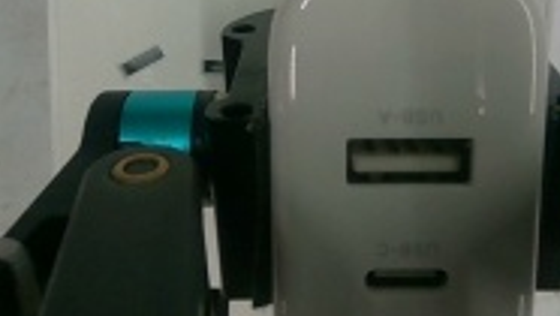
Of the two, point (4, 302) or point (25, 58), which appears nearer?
point (4, 302)

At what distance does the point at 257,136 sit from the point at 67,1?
59 mm

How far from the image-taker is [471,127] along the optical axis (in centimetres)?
5.9

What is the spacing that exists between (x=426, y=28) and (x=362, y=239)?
2.1cm

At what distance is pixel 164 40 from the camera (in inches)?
4.41

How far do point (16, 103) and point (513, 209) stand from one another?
0.391 ft

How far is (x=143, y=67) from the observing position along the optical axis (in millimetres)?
114

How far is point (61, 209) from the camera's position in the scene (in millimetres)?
72

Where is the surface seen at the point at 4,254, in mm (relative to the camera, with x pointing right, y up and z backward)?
(-27, -9, -68)

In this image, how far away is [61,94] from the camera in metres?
0.116

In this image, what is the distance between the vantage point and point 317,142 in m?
0.061

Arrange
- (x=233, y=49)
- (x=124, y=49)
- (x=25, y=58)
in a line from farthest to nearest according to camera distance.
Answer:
(x=25, y=58) → (x=124, y=49) → (x=233, y=49)

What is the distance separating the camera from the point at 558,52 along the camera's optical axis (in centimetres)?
13.6

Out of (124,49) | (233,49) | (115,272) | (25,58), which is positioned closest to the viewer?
(115,272)

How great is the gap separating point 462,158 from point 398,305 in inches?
0.64

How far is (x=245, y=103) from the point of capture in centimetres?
7.4

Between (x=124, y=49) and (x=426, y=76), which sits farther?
(x=124, y=49)

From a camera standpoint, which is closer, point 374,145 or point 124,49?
point 374,145

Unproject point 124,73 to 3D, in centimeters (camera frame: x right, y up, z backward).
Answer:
(-2.7, 1.5, -11.4)

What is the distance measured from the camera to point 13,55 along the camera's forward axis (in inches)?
5.71

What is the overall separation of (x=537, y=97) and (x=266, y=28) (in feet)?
0.152

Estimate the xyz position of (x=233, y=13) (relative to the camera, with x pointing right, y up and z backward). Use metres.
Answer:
(-0.008, 0.025, -0.110)

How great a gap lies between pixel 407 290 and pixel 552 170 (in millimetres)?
23
